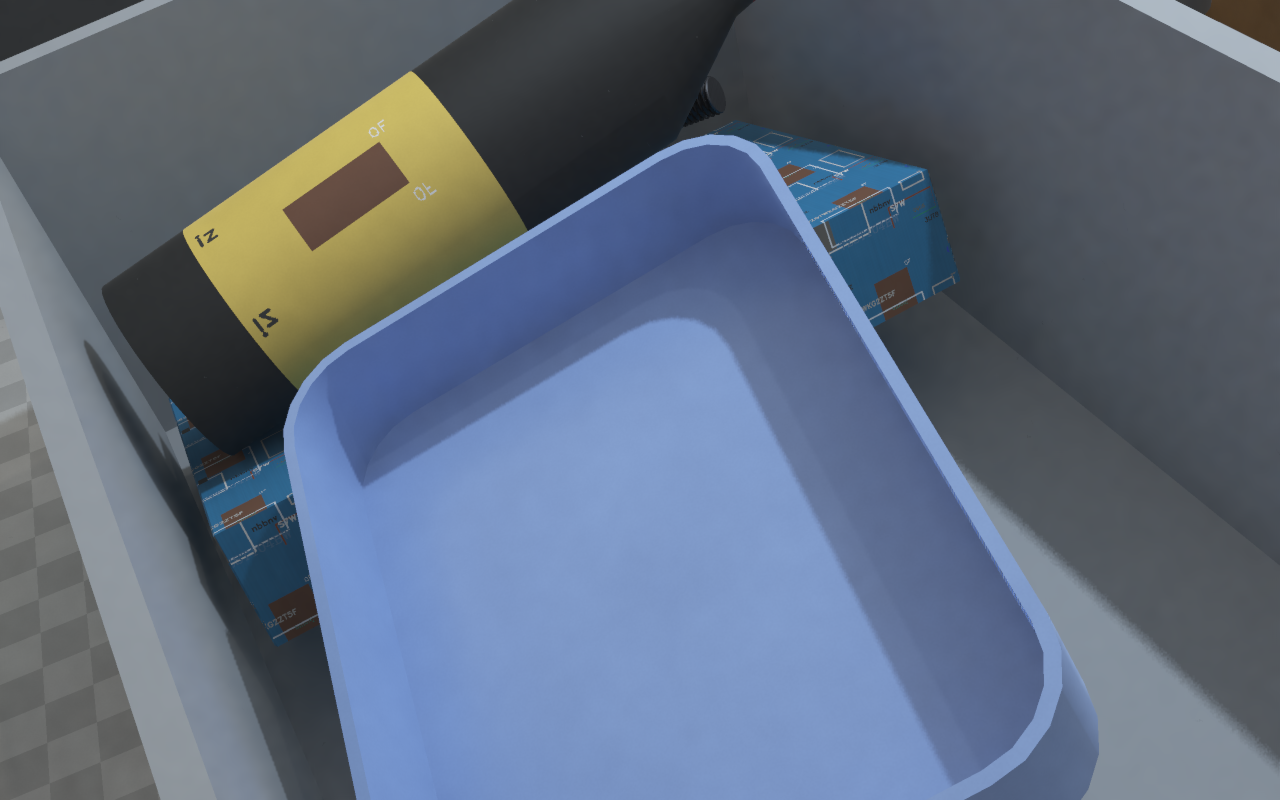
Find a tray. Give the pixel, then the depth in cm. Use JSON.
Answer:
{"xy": [665, 529], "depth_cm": 50.8}

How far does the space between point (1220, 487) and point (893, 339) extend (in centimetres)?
18.3

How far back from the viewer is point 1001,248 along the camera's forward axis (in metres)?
0.686

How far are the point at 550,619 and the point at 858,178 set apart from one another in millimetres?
267

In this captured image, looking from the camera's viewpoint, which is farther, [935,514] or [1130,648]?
[1130,648]

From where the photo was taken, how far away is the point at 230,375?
0.596 m

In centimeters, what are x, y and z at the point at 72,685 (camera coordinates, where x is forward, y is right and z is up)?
(69.7, -26.3, -13.2)

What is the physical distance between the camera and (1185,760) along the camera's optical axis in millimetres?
552

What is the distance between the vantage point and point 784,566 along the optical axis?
0.481 meters

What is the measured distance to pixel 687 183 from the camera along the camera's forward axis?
0.549 meters

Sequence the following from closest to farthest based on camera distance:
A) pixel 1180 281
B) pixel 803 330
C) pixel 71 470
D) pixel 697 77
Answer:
pixel 71 470
pixel 803 330
pixel 1180 281
pixel 697 77

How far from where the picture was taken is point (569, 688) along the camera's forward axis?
1.611ft

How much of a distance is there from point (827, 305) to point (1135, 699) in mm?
197

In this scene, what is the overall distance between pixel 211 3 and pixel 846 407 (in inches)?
14.87

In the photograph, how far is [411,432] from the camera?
584mm

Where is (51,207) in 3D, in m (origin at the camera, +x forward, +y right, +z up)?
(0.713, -0.279, 0.091)

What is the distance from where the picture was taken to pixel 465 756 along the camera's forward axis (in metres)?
0.494

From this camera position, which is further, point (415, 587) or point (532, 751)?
point (415, 587)
